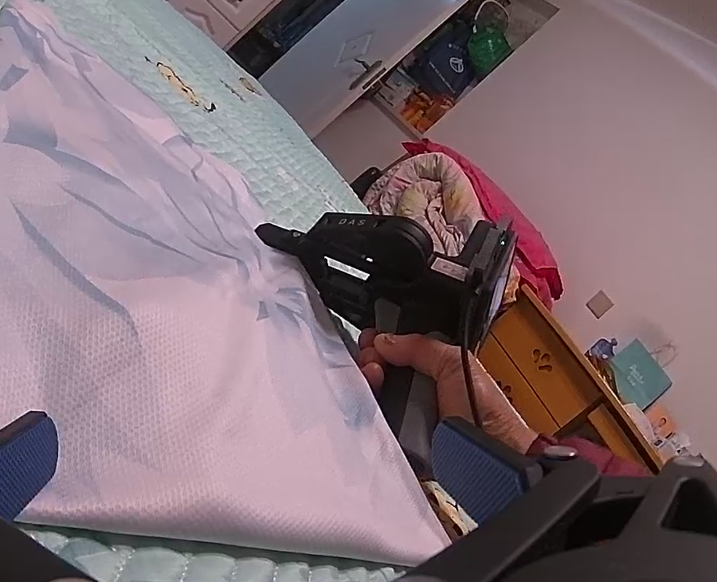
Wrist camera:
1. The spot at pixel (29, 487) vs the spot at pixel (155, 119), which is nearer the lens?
spot at pixel (29, 487)
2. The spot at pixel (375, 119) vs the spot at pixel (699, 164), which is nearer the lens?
spot at pixel (699, 164)
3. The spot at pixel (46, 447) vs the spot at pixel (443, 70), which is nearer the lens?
spot at pixel (46, 447)
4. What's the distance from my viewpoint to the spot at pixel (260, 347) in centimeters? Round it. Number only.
24
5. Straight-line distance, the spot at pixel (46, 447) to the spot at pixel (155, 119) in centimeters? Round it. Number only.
33
